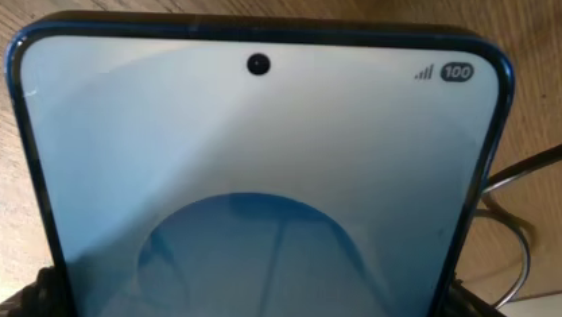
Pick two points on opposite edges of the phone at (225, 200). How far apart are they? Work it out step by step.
Real span ≈ 7.5 cm
Opposite edges: (37, 196), (475, 207)
Apparent span = √((475 - 37)² + (207 - 196)²) = 438 px
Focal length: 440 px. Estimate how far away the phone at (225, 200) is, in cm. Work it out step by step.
Depth = focal length × real span / apparent span = 440 × 7.5 / 438 = 7.5 cm
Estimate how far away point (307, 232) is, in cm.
7.7
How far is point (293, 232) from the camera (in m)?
0.08
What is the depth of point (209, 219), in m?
0.08
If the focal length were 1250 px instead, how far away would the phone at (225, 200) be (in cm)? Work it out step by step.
Depth = focal length × real span / apparent span = 1250 × 7.5 / 438 = 21.4 cm
